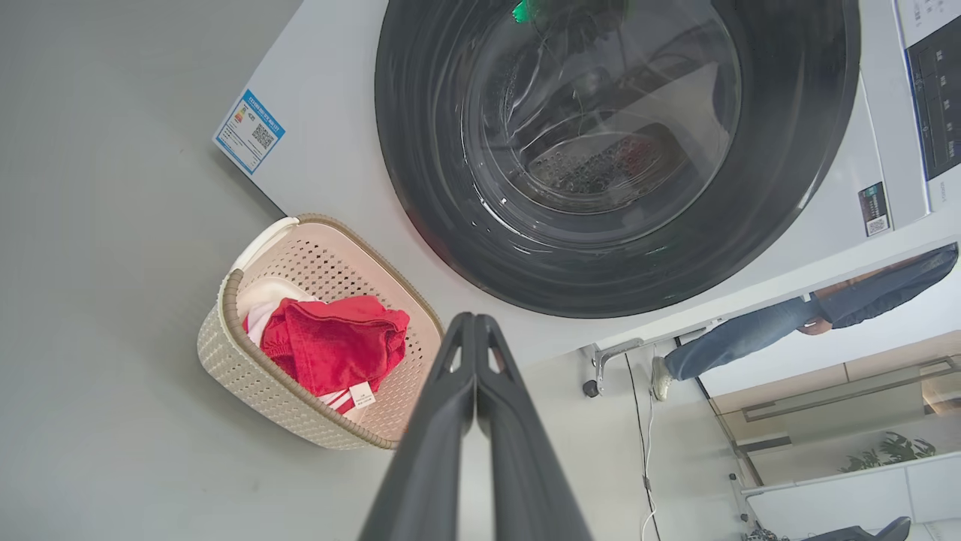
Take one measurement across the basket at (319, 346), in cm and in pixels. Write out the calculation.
Real size: about 24.0 cm
Endpoints: (274, 422), (376, 253)
Apparent size = sqrt((376 - 274)^2 + (422 - 253)^2) = 197 px
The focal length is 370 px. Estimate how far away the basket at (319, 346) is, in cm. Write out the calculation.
Depth = focal length * real size / apparent size = 370 * 24.0 / 197 = 45.1 cm
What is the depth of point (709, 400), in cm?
363.1
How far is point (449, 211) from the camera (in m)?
0.452
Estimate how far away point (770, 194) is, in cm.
36.4
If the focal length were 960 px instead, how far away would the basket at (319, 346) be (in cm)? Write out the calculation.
Depth = focal length * real size / apparent size = 960 * 24.0 / 197 = 117.0 cm
